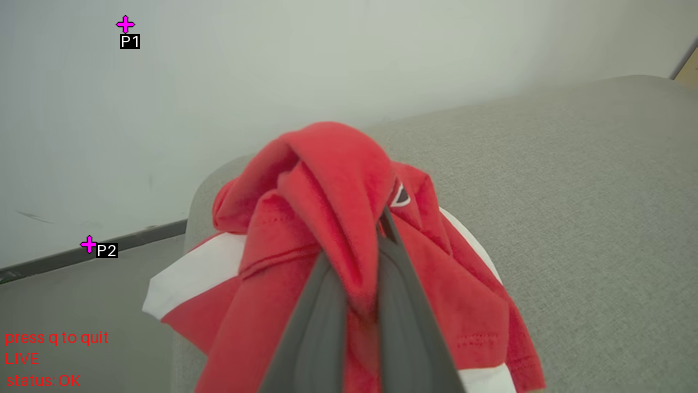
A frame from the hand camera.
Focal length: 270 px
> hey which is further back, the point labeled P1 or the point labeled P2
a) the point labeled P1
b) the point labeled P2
b)
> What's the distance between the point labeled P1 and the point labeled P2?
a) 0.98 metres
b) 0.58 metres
b)
